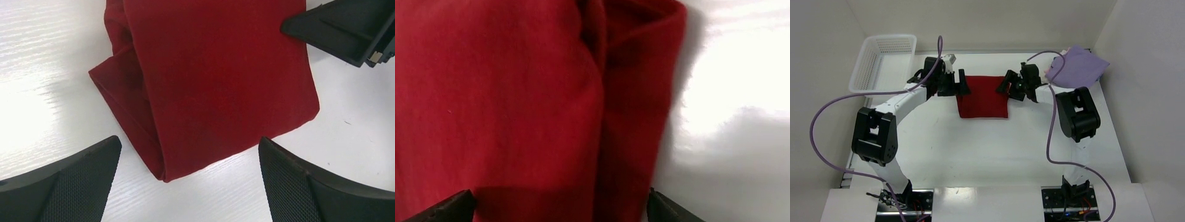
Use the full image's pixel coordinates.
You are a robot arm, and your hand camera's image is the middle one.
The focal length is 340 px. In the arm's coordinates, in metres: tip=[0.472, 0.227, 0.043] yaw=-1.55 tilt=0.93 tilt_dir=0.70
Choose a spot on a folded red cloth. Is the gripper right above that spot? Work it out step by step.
Folded red cloth: at (505, 140)
Going straight down, the gripper lands at: (559, 199)
Offset right in the image ≈ -0.009 m
Offset up in the image ≈ 0.027 m
Image right, in the arm's axes = (cos(yaw), sin(yaw)) = (cos(-1.55), sin(-1.55)) = (0.021, -1.000)
Image up, in the arm's axes = (-sin(yaw), cos(yaw)) = (1.000, 0.021)
Move = offset right × image right + offset up × image up = -0.009 × (0.021, -1.000) + 0.027 × (1.000, 0.021) = (0.027, 0.010) m
Target = tip + move = (0.472, 0.227) + (0.027, 0.010) = (0.499, 0.237) m
Distance to move = √(0.027² + 0.010²) = 0.029 m
Lined up (within 0.02 m)? 0.029 ≥ 0.02, so no
